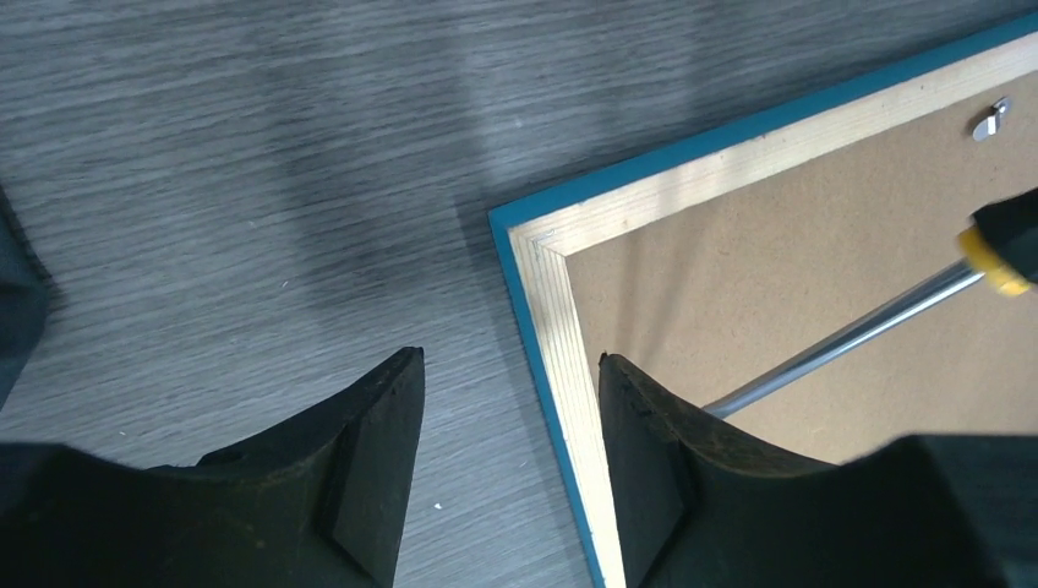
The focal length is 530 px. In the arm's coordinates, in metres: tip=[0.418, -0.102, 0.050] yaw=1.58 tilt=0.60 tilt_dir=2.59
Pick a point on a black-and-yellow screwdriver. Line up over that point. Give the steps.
Black-and-yellow screwdriver: pixel (1000, 239)
Going straight down, the gripper lands at: (478, 317)
Offset right in the picture: about 0.082 m
Offset up in the picture: about 0.044 m
Picture right, in the arm's axes = (cos(yaw), sin(yaw)) = (cos(1.58), sin(1.58)) = (-0.009, 1.000)
Picture up, in the arm's axes = (-sin(yaw), cos(yaw)) = (-1.000, -0.009)
Move = offset right * picture right + offset up * picture up = 0.082 * (-0.009, 1.000) + 0.044 * (-1.000, -0.009) = (-0.045, 0.082) m
New position = tip + move = (0.418, -0.102) + (-0.045, 0.082) = (0.373, -0.020) m
Distance to move = sqrt((-0.045)^2 + 0.082^2) = 0.094 m
Lined up already (within 0.02 m)? 0.094 >= 0.02, so no
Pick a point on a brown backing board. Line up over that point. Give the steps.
Brown backing board: pixel (722, 287)
Going straight down, the gripper lands at: (478, 317)
Offset right in the picture: about 0.093 m
Offset up in the picture: about 0.002 m
Picture right, in the arm's axes = (cos(yaw), sin(yaw)) = (cos(1.58), sin(1.58)) = (-0.009, 1.000)
Picture up, in the arm's axes = (-sin(yaw), cos(yaw)) = (-1.000, -0.009)
Move = offset right * picture right + offset up * picture up = 0.093 * (-0.009, 1.000) + 0.002 * (-1.000, -0.009) = (-0.003, 0.093) m
New position = tip + move = (0.418, -0.102) + (-0.003, 0.093) = (0.415, -0.009) m
Distance to move = sqrt((-0.003)^2 + 0.093^2) = 0.093 m
Lined up already (within 0.02 m)? 0.093 >= 0.02, so no
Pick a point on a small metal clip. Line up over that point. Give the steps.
Small metal clip: pixel (989, 125)
Going straight down, the gripper lands at: (478, 317)
Offset right in the picture: about 0.209 m
Offset up in the picture: about 0.059 m
Picture right, in the arm's axes = (cos(yaw), sin(yaw)) = (cos(1.58), sin(1.58)) = (-0.009, 1.000)
Picture up, in the arm's axes = (-sin(yaw), cos(yaw)) = (-1.000, -0.009)
Move = offset right * picture right + offset up * picture up = 0.209 * (-0.009, 1.000) + 0.059 * (-1.000, -0.009) = (-0.061, 0.208) m
New position = tip + move = (0.418, -0.102) + (-0.061, 0.208) = (0.357, 0.106) m
Distance to move = sqrt((-0.061)^2 + 0.208^2) = 0.217 m
Lined up already (within 0.02 m)? 0.217 >= 0.02, so no
